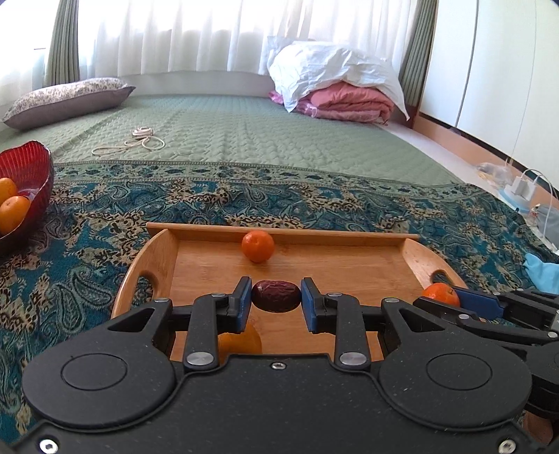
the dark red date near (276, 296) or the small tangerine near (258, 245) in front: The dark red date
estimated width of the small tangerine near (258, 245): 4 cm
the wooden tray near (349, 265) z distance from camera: 31 cm
